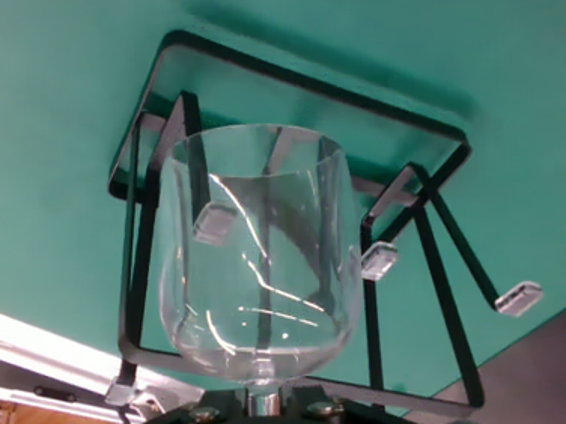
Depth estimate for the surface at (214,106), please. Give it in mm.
398 millimeters
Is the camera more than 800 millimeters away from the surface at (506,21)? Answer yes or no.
no
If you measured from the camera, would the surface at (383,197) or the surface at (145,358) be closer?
the surface at (145,358)
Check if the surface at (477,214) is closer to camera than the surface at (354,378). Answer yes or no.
yes
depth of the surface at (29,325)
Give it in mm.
527 millimeters
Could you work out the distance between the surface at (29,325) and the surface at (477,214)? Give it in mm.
350 millimeters
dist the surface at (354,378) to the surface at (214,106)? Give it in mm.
333 millimeters
